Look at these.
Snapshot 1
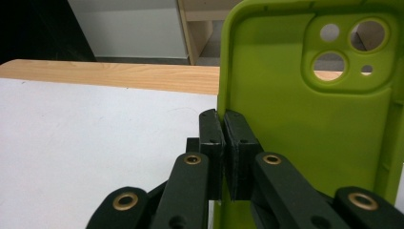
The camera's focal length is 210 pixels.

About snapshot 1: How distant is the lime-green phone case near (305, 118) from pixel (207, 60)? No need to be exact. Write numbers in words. One thousand four hundred seventy-four millimetres
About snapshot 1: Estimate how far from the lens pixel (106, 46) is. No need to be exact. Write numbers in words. One thousand five hundred forty-eight millimetres
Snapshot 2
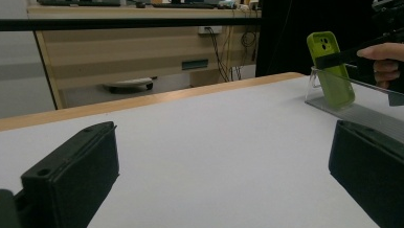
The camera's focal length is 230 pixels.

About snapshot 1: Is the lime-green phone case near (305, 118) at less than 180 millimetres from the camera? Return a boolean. True
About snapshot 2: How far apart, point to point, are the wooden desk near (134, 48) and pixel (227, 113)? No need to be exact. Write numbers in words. One thousand one hundred forty-three millimetres
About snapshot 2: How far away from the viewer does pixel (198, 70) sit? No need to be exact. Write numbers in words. One thousand six hundred sixty-eight millimetres
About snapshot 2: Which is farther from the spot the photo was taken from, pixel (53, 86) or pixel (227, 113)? Pixel (53, 86)
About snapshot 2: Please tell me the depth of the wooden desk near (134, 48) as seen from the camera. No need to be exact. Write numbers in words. One thousand three hundred eighty-one millimetres
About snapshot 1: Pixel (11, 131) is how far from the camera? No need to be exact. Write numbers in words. Two hundred fifty-nine millimetres
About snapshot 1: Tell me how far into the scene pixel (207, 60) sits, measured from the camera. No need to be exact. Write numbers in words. One thousand five hundred twenty-one millimetres
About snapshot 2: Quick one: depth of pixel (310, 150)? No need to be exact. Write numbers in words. Three hundred seventeen millimetres
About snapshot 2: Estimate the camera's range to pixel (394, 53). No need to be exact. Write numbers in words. Three hundred twenty-two millimetres
